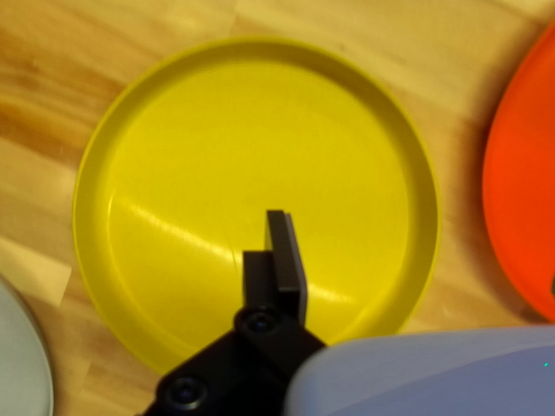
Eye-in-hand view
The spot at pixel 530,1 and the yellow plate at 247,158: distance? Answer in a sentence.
The estimated distance from the yellow plate at 247,158 to the spot at pixel 530,1 is 20.1 cm.
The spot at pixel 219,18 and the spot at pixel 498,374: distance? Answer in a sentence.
The estimated distance from the spot at pixel 498,374 to the spot at pixel 219,18 is 29.7 cm.
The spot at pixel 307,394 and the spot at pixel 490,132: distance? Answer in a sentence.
The estimated distance from the spot at pixel 490,132 to the spot at pixel 307,394 is 29.1 cm.
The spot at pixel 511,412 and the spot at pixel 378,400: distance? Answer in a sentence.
The estimated distance from the spot at pixel 378,400 to the spot at pixel 511,412 is 1.7 cm.
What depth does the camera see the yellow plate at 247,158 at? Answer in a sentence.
The yellow plate at 247,158 has a depth from the camera of 34.2 cm.
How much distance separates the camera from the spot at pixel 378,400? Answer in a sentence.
Measured from the camera, the spot at pixel 378,400 is 7.1 cm away.
